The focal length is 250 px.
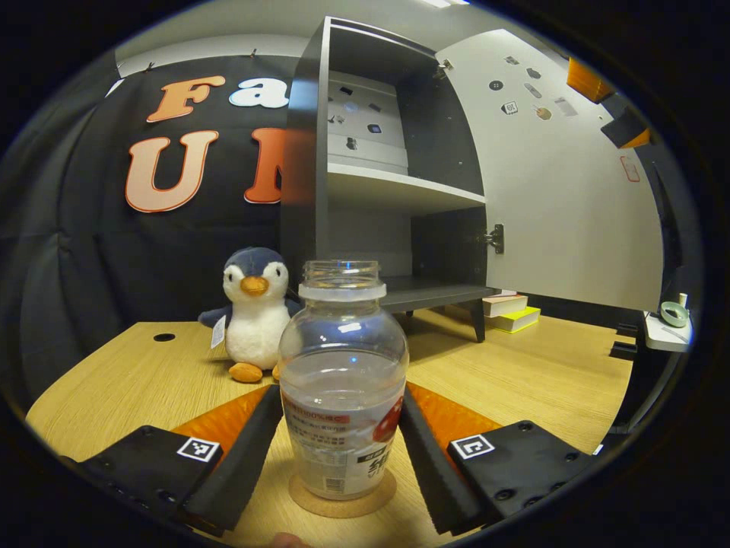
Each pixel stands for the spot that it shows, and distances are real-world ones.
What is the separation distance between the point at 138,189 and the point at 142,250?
0.21m

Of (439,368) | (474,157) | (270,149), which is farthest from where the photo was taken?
(270,149)

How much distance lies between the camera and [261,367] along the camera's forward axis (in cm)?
32.3

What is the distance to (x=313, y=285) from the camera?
100 mm

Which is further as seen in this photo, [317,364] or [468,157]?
[468,157]

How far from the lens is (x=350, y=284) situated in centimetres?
9.9

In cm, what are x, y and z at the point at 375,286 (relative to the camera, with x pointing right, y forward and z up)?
(0.5, 10.4, -0.6)

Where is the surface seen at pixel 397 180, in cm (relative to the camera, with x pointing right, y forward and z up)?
(4.9, 31.8, 14.8)

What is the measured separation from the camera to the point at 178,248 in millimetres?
512

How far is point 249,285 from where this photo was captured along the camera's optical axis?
0.954ft

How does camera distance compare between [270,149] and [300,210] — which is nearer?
[300,210]

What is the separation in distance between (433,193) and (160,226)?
26.80 inches

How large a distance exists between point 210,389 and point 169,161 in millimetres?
697

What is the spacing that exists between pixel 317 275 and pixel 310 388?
0.191 feet

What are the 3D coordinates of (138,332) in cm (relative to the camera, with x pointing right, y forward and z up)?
(-56.5, 39.5, -17.2)

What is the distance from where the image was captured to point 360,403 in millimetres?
96

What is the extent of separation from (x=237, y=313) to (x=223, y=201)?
428 millimetres

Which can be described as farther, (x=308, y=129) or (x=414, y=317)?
(x=414, y=317)

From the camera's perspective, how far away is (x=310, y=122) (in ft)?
0.90

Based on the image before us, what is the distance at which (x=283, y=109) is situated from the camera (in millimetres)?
614

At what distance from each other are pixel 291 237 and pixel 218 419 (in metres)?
0.36

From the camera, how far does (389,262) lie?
2.041 feet

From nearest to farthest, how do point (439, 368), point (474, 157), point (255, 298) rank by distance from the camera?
point (255, 298) → point (439, 368) → point (474, 157)
